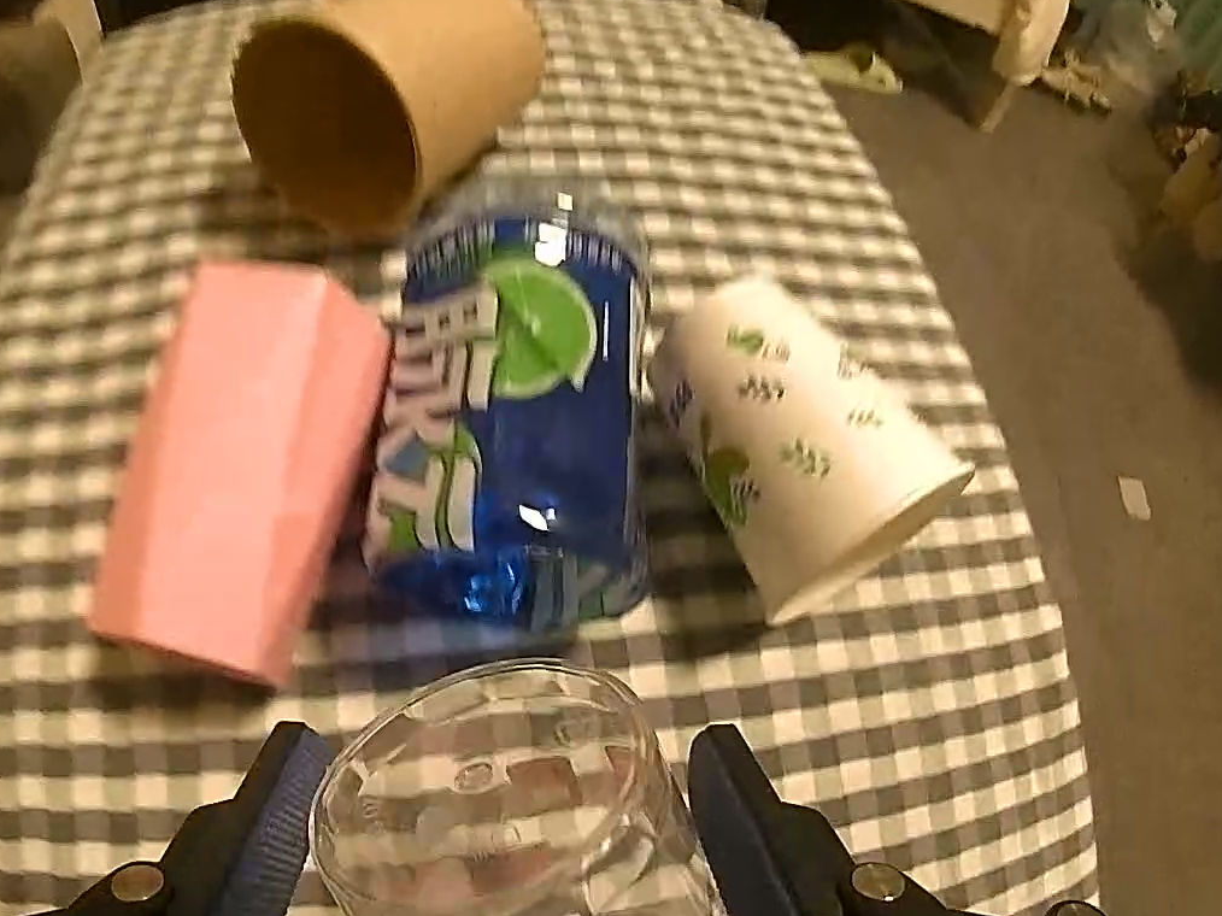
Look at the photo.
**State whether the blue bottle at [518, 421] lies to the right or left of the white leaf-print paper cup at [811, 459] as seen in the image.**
left

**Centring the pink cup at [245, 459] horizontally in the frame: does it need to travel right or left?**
right

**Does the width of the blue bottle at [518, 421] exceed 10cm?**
No.

